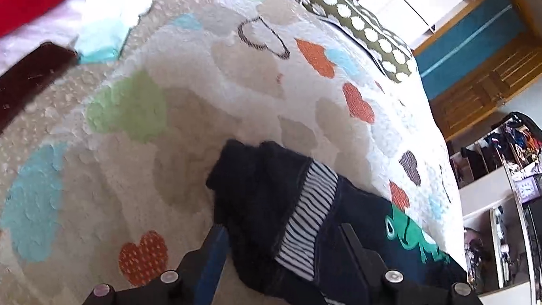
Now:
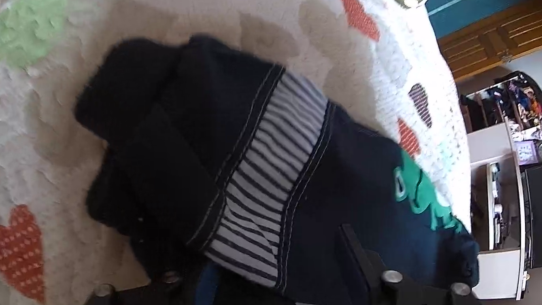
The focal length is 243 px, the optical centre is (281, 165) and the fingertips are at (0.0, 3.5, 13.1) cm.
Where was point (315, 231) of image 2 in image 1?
[335, 254]
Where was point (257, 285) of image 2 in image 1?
[303, 278]
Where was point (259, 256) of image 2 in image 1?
[303, 263]
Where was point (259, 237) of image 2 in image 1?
[302, 254]
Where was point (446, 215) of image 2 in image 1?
[434, 250]
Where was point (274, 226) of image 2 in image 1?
[310, 248]
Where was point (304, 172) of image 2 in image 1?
[326, 220]
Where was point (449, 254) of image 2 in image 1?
[439, 282]
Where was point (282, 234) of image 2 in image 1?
[315, 254]
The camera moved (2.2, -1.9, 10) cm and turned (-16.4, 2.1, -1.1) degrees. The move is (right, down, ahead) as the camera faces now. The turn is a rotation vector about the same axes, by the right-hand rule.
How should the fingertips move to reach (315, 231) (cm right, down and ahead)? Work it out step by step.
In image 1: (335, 254)
Lens distortion: too large to triangulate
Depth ~ 14.0 cm
Right of the camera = (x - centre x) * depth / focal length = (315 - 281) * 14.0 / 243 = 2.0 cm
Down from the camera = (y - centre y) * depth / focal length = (231 - 165) * 14.0 / 243 = 3.8 cm
From the fingertips = (right, down, depth) - fingertips = (2.0, 3.8, 14.0) - (0.0, 3.5, 13.1) = (2.0, 0.3, 0.9) cm
If I closed now, would that point be between the fingertips? maybe
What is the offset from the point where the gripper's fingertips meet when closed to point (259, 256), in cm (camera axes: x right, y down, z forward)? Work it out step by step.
In image 1: (303, 263)
Lens distortion: small
With the camera's turn undone = (303, 263) rotated by (16.4, -2.1, 1.1) degrees = (292, 189)
Shift in y = 189 - 256 = -67 px
Pixels from centre = 189 - 165 = 24 px
Depth = (focal length * move down - pixels from centre * move ahead) / shift = (243 * (-1.9) - 24 * 10) / (-67) = (-461.7 - 240) / (-67) = -701.7 / (-67) = 10.5 cm
Right of the camera ~ -1.0 cm
Down from the camera ~ 4.2 cm
From the fingertips = (right, down, depth) - fingertips = (-1.0, 4.2, 10.5) - (0.0, 3.5, 13.1) = (-1.0, 0.7, -2.6) cm
If I closed now, would that point be between the fingertips? maybe
